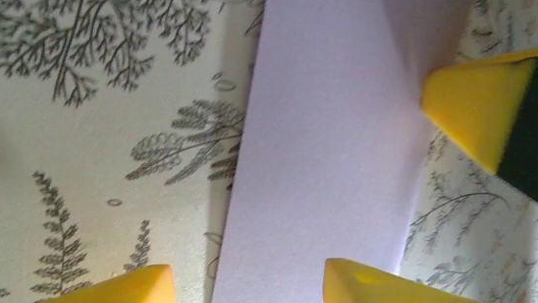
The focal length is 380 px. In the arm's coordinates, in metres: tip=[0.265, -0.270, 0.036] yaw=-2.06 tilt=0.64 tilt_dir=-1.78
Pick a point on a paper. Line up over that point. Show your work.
Paper: pixel (347, 98)
Where the gripper would land: (207, 244)
Offset right in the picture ≈ 0.053 m
Offset up in the picture ≈ 0.036 m
Picture right, in the arm's axes = (cos(yaw), sin(yaw)) = (cos(-2.06), sin(-2.06)) = (-0.470, -0.883)
Picture up, in the arm's axes = (-sin(yaw), cos(yaw)) = (0.883, -0.470)
Move = offset right × picture right + offset up × picture up = 0.053 × (-0.470, -0.883) + 0.036 × (0.883, -0.470) = (0.007, -0.064) m
Target = tip + move = (0.265, -0.270) + (0.007, -0.064) = (0.272, -0.334) m
Distance to move = √(0.007² + (-0.064)²) = 0.064 m
Lined up to begin with (within 0.02 m)? 0.064 ≥ 0.02, so no
